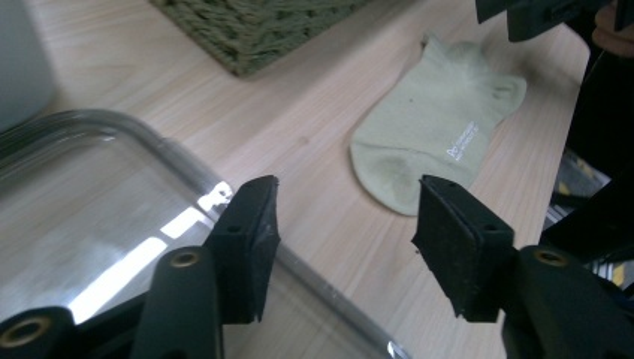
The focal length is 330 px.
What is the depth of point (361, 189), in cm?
17.7
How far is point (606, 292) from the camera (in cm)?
6.1
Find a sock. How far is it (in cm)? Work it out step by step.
Position in the image: (440, 141)
Edges: (387, 93), (481, 162)
Span in pixels = √((481 - 387)² + (162 - 93)²) = 117 px
True span ≈ 8.0 cm
Depth = focal length × true span / span in pixels = 330 × 8.0 / 117 = 22.6 cm
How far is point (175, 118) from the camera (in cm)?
15.7
